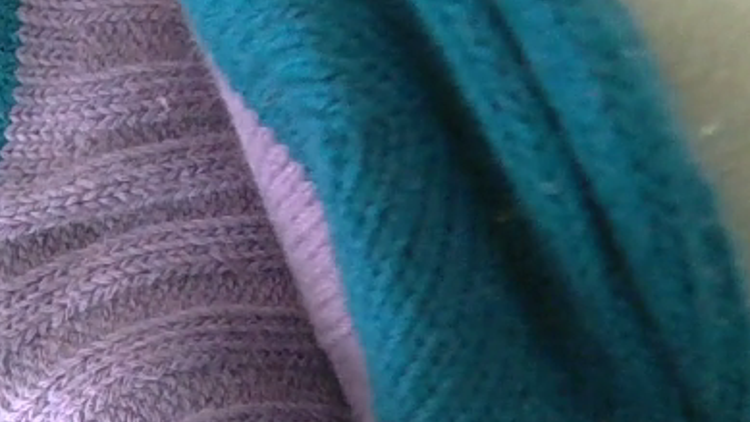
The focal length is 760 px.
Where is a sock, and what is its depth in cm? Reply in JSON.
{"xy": [488, 199], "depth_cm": 6.9}
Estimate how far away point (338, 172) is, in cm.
6.9
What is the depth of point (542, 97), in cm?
6.2
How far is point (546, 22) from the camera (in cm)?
6.0
